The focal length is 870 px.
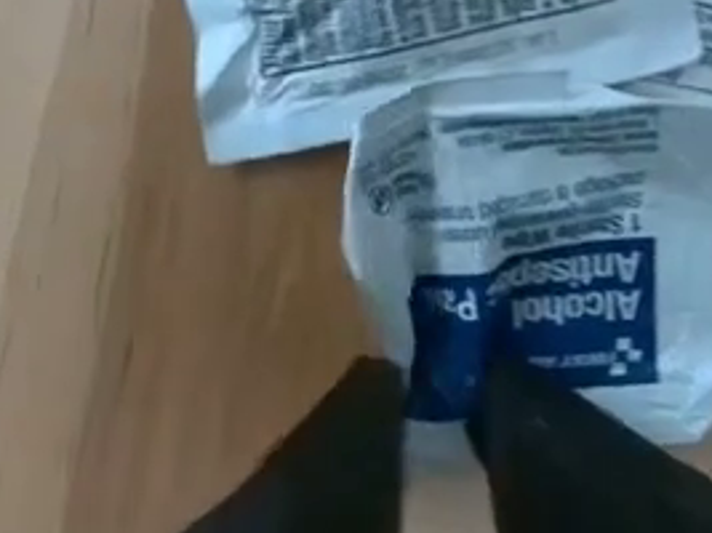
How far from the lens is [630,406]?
8.5 centimetres

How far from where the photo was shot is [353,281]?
3.26 inches

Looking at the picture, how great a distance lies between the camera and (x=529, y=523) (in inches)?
3.26

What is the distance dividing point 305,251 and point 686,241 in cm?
3.7

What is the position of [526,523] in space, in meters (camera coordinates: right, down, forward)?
(0.017, 0.025, 0.084)

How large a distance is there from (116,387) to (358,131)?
34mm

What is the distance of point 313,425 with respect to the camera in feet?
0.272

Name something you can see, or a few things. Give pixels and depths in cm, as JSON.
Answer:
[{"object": "white alcohol-pad sachet", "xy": [553, 275], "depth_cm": 8.6}]

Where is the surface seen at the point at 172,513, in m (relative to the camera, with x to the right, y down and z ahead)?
(-0.018, 0.025, 0.087)

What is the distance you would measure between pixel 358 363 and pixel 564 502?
0.025 m

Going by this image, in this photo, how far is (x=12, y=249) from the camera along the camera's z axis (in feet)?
0.264

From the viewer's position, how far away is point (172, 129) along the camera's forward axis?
7.7 centimetres

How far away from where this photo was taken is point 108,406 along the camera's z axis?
0.276 ft

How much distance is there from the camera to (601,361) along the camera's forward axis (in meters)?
0.085
